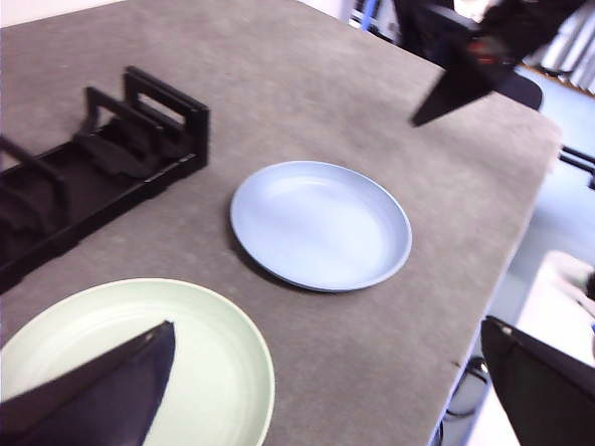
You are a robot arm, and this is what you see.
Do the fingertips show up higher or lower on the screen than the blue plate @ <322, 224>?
lower
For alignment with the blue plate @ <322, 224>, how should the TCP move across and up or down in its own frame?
left: 8 mm, then down: 93 mm
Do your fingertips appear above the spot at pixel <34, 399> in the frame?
yes
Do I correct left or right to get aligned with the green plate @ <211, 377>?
left
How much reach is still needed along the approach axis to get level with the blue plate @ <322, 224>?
about 382 mm
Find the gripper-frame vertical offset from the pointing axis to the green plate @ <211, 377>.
down: 160 mm
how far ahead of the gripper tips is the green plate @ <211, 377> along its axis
about 193 mm
